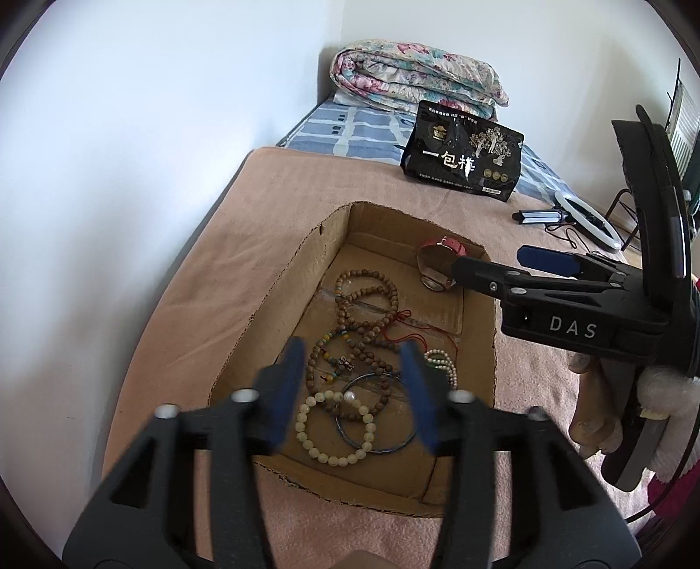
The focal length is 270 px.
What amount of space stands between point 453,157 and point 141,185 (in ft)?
1.576

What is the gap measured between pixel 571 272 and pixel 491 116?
109.2 centimetres

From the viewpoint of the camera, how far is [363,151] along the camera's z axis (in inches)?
22.58

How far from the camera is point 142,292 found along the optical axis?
233 mm

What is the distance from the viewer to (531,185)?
0.631m

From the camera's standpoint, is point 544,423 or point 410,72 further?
point 410,72

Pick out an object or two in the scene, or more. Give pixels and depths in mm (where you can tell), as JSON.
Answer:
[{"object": "pale bead bracelet", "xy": [335, 427]}, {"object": "thin dark bangle", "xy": [376, 412]}, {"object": "folded floral quilt", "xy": [416, 75], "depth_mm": 815}, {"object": "red-strapped watch", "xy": [438, 258], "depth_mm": 275}, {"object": "black snack bag", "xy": [464, 158], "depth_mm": 436}, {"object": "shallow cardboard box", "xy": [280, 302], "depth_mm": 209}]

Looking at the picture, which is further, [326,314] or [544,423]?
[326,314]

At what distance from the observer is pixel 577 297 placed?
0.291 feet

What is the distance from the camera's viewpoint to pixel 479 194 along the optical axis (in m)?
0.474

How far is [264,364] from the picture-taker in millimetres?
197

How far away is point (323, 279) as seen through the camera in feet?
0.921

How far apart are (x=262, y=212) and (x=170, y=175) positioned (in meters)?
0.143

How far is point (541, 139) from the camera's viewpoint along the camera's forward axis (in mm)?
1277

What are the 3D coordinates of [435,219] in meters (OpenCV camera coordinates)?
(0.131, -0.087, 0.398)

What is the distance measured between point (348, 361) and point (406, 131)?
2.513 feet

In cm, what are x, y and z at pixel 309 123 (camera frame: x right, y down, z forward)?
(-12.6, -46.4, 72.5)

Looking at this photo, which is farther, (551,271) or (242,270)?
(242,270)
